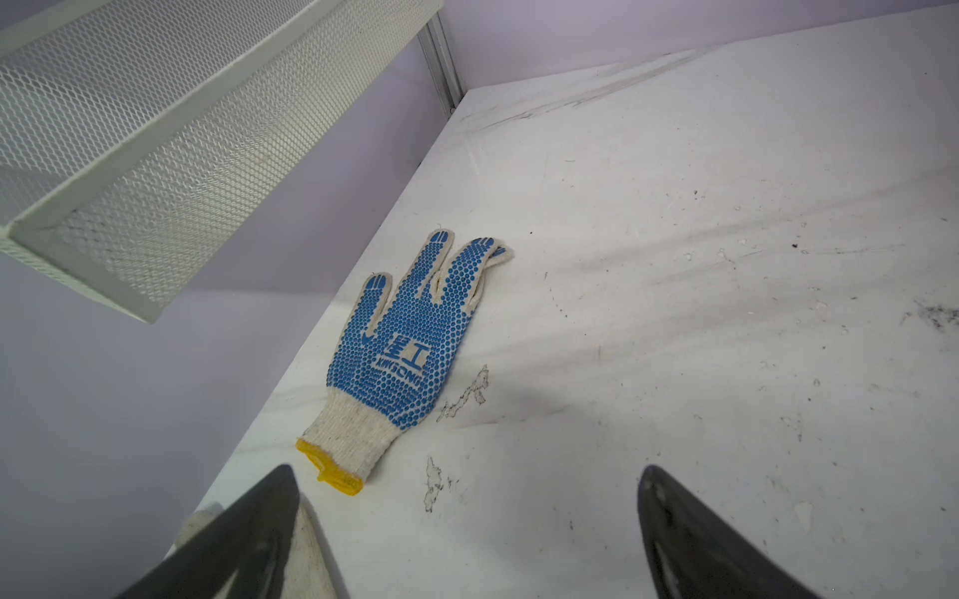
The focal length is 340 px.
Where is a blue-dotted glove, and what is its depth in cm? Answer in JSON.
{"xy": [394, 354], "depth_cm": 26.1}
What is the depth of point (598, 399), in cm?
20.0
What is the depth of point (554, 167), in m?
0.34
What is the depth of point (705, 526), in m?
0.07
